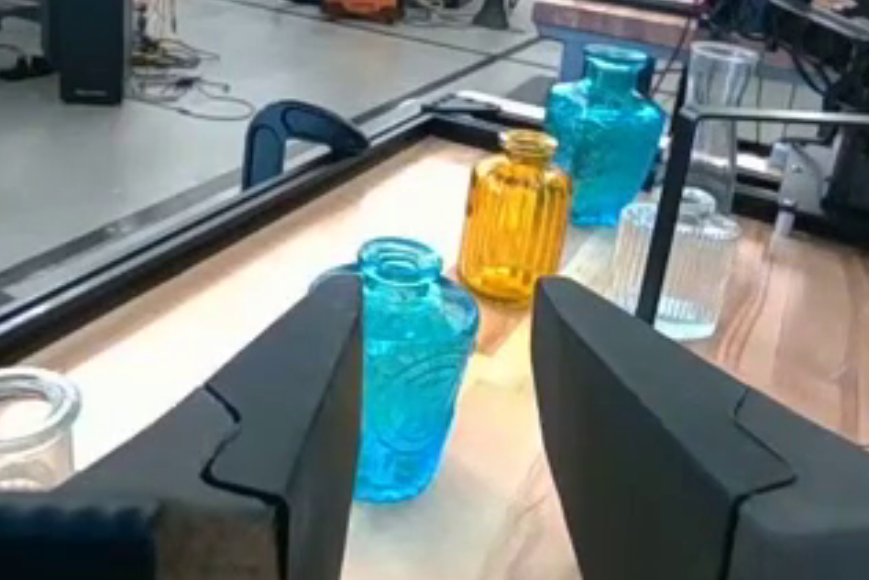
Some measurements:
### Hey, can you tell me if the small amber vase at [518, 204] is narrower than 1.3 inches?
No

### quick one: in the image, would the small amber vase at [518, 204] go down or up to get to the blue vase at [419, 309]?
down

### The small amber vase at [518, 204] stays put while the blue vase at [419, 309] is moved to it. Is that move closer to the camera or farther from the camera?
farther

